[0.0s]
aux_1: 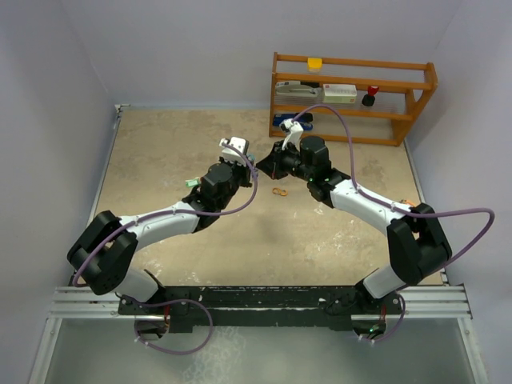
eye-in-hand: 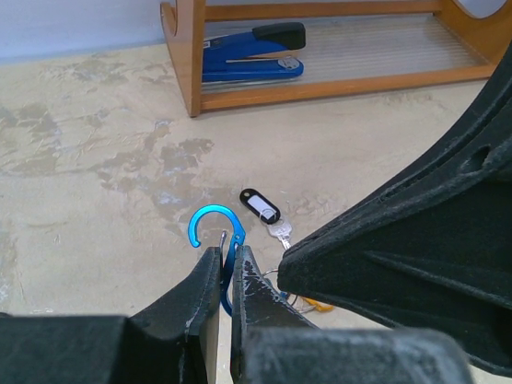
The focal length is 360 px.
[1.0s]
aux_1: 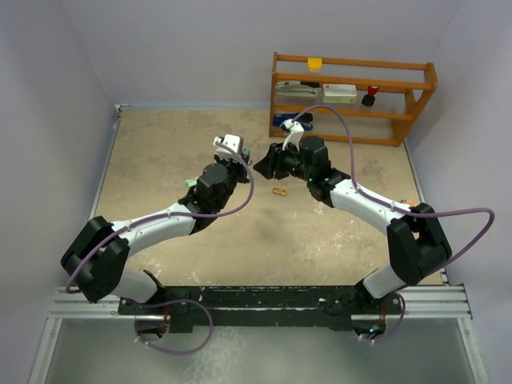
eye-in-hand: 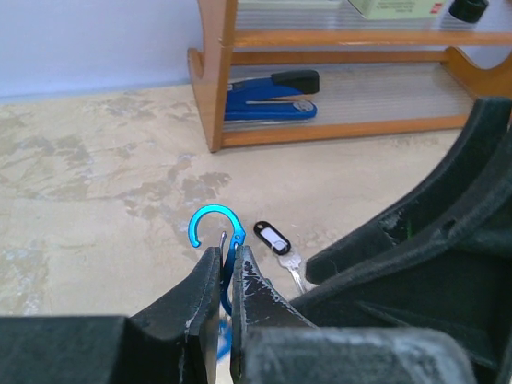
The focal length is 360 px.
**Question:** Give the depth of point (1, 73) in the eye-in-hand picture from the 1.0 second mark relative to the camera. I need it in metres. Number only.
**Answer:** 0.464

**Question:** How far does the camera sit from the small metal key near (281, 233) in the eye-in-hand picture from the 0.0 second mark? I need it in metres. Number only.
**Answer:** 0.356

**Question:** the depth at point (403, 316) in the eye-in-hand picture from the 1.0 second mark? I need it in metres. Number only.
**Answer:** 0.129

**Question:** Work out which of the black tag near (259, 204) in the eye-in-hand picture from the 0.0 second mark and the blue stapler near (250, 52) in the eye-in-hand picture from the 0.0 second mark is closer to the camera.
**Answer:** black tag

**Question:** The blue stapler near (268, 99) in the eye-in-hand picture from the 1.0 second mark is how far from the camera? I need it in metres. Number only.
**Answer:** 0.499

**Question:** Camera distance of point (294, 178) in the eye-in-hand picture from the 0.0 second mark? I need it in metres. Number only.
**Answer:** 0.398

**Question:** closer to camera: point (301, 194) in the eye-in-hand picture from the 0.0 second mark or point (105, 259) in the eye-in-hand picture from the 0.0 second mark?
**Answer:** point (105, 259) in the eye-in-hand picture from the 0.0 second mark

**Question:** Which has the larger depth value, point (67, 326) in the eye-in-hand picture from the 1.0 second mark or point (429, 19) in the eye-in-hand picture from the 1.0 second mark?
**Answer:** point (429, 19) in the eye-in-hand picture from the 1.0 second mark

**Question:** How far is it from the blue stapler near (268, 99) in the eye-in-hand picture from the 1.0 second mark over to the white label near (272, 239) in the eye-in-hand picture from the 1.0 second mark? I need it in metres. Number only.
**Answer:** 0.209

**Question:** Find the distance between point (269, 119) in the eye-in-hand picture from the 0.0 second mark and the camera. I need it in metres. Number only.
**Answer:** 0.439

